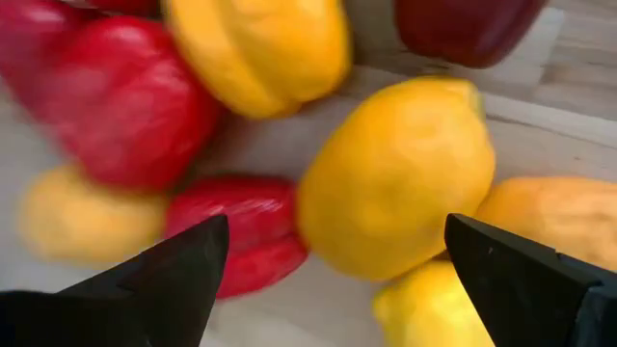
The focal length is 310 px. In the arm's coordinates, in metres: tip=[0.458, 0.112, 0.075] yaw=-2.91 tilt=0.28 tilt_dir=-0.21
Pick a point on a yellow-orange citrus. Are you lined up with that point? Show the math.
Yellow-orange citrus: pixel (400, 177)
Spot straight below the gripper: (347, 219)
Offset right in the picture ≈ 0.018 m
Offset up in the picture ≈ 0.016 m
Picture right, in the arm's axes = (cos(yaw), sin(yaw)) = (cos(-2.91), sin(-2.91)) = (-0.973, -0.230)
Picture up, in the arm's axes = (-sin(yaw), cos(yaw)) = (0.230, -0.973)
Move = offset right × picture right + offset up × picture up = 0.018 × (-0.973, -0.230) + 0.016 × (0.230, -0.973) = (-0.014, -0.020) m
New position = tip + move = (0.458, 0.112) + (-0.014, -0.020) = (0.444, 0.092) m
Length of the move = √((-0.014)² + (-0.020)²) = 0.024 m
Lined up (within 0.02 m)? 0.024 ≥ 0.02, so no
